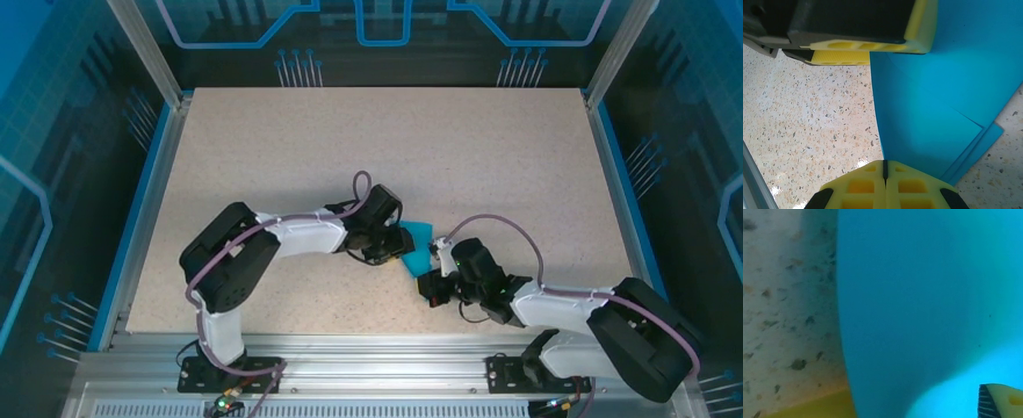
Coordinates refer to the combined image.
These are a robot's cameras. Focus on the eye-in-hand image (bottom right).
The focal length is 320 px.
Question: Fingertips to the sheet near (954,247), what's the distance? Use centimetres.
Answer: 4.4

